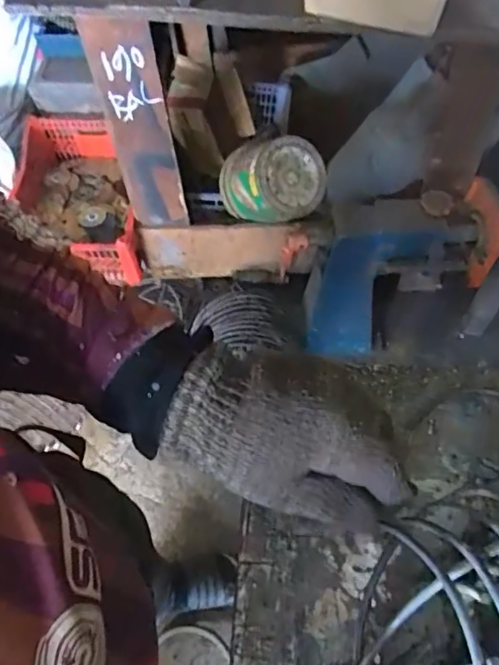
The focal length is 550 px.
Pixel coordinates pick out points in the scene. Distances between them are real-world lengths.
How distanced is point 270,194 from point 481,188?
45.5 cm

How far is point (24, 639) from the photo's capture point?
22.3 centimetres

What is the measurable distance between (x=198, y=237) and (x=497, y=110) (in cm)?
75.0

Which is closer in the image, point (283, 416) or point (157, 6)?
point (283, 416)

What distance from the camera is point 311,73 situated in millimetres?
1601

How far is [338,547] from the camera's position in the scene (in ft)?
1.13

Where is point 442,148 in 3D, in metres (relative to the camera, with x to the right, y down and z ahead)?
(0.402, -0.382, 1.117)

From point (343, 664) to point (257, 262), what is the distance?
1148mm

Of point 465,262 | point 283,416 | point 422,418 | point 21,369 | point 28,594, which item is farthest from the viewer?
point 465,262

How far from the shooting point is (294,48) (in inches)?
65.26

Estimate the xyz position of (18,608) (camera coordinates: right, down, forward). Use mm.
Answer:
(-92, 111, 226)

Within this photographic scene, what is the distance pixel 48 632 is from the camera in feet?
0.76

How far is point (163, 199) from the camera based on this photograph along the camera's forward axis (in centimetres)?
125.3

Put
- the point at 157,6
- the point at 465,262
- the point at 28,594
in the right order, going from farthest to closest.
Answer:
1. the point at 465,262
2. the point at 157,6
3. the point at 28,594

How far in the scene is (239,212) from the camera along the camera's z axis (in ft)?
4.38

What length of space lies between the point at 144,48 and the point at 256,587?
912 mm

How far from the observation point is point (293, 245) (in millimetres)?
1158

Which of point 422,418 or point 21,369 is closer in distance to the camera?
point 21,369

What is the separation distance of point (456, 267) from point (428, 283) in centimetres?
32.6

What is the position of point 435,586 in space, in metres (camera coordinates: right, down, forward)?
(0.098, 0.134, 0.278)

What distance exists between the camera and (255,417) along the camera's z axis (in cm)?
30.1

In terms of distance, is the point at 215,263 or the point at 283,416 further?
the point at 215,263

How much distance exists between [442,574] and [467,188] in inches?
41.88
